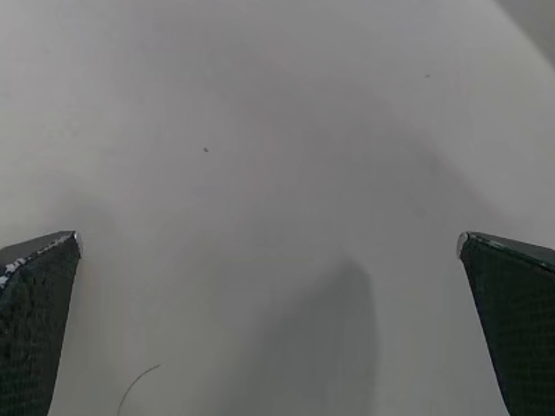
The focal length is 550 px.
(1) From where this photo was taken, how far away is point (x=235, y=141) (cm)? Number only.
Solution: 12.4
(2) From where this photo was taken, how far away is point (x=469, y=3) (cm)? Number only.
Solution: 17.0
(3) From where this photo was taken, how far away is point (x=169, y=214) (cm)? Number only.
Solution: 11.2
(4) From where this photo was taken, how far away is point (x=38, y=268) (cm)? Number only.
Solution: 7.6
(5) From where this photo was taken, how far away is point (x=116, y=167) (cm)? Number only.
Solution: 11.2
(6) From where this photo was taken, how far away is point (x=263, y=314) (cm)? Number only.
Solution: 10.9
